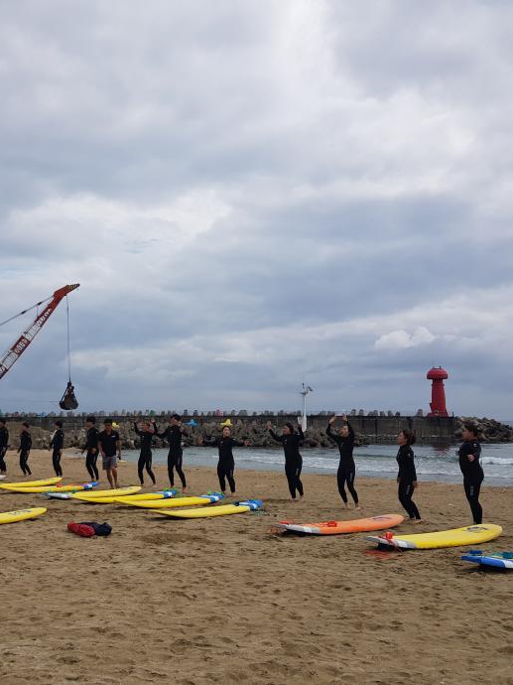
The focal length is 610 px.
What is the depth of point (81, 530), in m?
8.031
